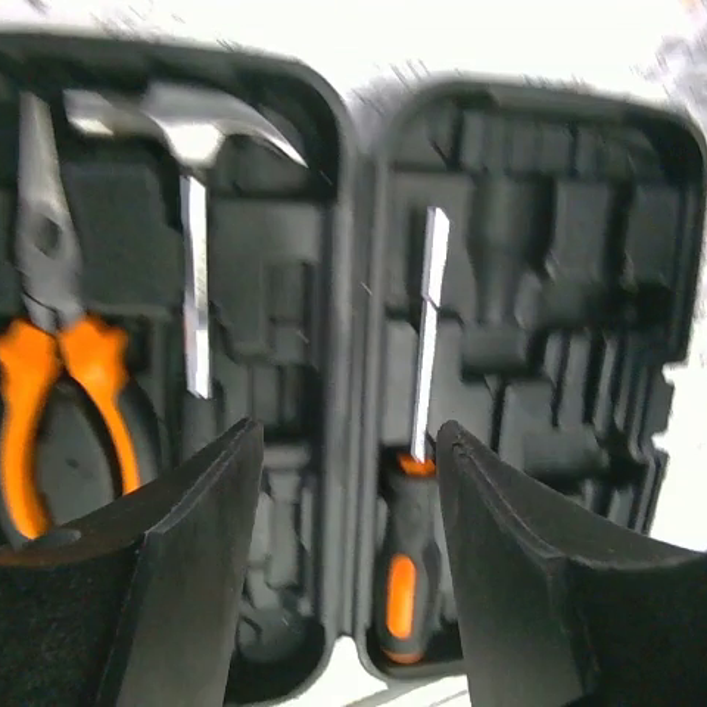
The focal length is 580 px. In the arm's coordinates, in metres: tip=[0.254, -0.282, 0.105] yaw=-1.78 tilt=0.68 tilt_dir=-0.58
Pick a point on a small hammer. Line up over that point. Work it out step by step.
Small hammer: pixel (192, 118)
Going straight down, the gripper lands at: (296, 365)
Offset right in the image ≈ -0.032 m
Offset up in the image ≈ 0.084 m
Image right, in the arm's axes = (cos(yaw), sin(yaw)) = (cos(-1.78), sin(-1.78)) = (-0.208, -0.978)
Image up, in the arm's axes = (-sin(yaw), cos(yaw)) = (0.978, -0.208)
Move = offset right * image right + offset up * image up = -0.032 * (-0.208, -0.978) + 0.084 * (0.978, -0.208) = (0.089, 0.014) m
Target = tip + move = (0.254, -0.282) + (0.089, 0.014) = (0.343, -0.268) m
Distance to move = sqrt(0.089^2 + 0.014^2) = 0.090 m
Lined up already (within 0.02 m)? 0.090 >= 0.02, so no
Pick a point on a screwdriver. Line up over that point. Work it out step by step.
Screwdriver: pixel (408, 560)
Going straight down, the gripper lands at: (296, 365)
Offset right in the image ≈ 0.043 m
Offset up in the image ≈ -0.086 m
Image right, in the arm's axes = (cos(yaw), sin(yaw)) = (cos(-1.78), sin(-1.78)) = (-0.208, -0.978)
Image up, in the arm's axes = (-sin(yaw), cos(yaw)) = (0.978, -0.208)
Move = offset right * image right + offset up * image up = 0.043 * (-0.208, -0.978) + (-0.086) * (0.978, -0.208) = (-0.093, -0.024) m
Target = tip + move = (0.254, -0.282) + (-0.093, -0.024) = (0.161, -0.306) m
Distance to move = sqrt((-0.093)^2 + (-0.024)^2) = 0.096 m
Lined up already (within 0.02 m)? 0.096 >= 0.02, so no
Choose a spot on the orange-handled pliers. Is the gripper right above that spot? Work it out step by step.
Orange-handled pliers: pixel (61, 338)
Going straight down, the gripper lands at: (296, 365)
Offset right in the image ≈ -0.080 m
Offset up in the image ≈ 0.014 m
Image right, in the arm's axes = (cos(yaw), sin(yaw)) = (cos(-1.78), sin(-1.78)) = (-0.208, -0.978)
Image up, in the arm's axes = (-sin(yaw), cos(yaw)) = (0.978, -0.208)
Move = offset right * image right + offset up * image up = -0.080 * (-0.208, -0.978) + 0.014 * (0.978, -0.208) = (0.030, 0.075) m
Target = tip + move = (0.254, -0.282) + (0.030, 0.075) = (0.284, -0.207) m
Distance to move = sqrt(0.030^2 + 0.075^2) = 0.081 m
Lined up (within 0.02 m)? 0.081 >= 0.02, so no
